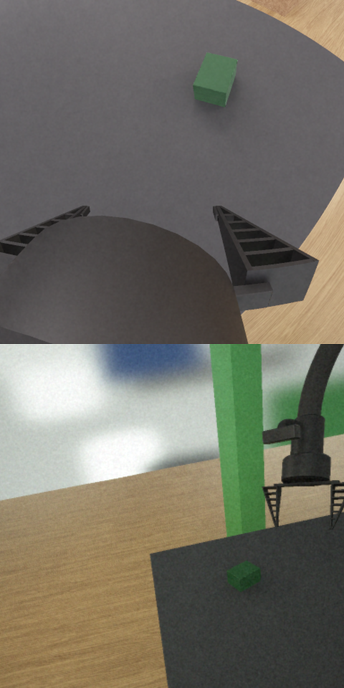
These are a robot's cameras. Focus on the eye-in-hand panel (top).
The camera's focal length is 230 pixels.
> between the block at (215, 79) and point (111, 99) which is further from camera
point (111, 99)
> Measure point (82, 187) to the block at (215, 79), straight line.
17.7 centimetres
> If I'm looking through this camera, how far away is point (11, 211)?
24.4 centimetres
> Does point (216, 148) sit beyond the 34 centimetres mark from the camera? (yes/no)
no
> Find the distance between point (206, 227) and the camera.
20.4 centimetres
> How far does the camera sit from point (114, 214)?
22.1 centimetres
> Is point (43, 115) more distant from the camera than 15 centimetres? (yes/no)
yes
